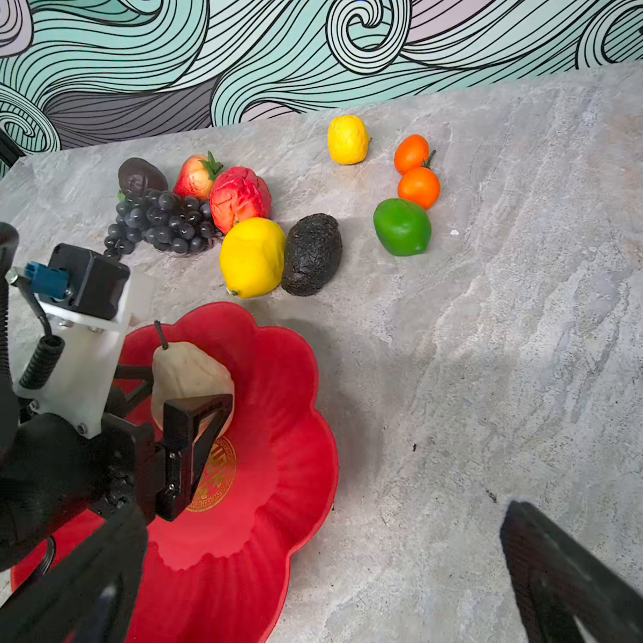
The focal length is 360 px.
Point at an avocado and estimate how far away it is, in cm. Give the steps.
Position in the image: (314, 237)
Opposite edges: (285, 251), (340, 258)
Span in pixels = √((340 − 285)² + (258 − 251)²) = 55 px
Real span ≈ 5.5 cm
Depth = focal length × real span / span in pixels = 360 × 5.5 / 55 = 36.0 cm
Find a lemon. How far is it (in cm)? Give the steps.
Position in the image: (253, 244)
Opposite edges: (252, 217), (252, 297)
Span in pixels = 297 − 217 = 80 px
Real span ≈ 7.7 cm
Depth = focal length × real span / span in pixels = 360 × 7.7 / 80 = 34.6 cm
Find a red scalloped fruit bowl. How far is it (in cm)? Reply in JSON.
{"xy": [217, 561], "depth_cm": 26.9}
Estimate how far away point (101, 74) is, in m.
0.59
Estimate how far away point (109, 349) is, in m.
0.20
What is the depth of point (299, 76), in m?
0.55
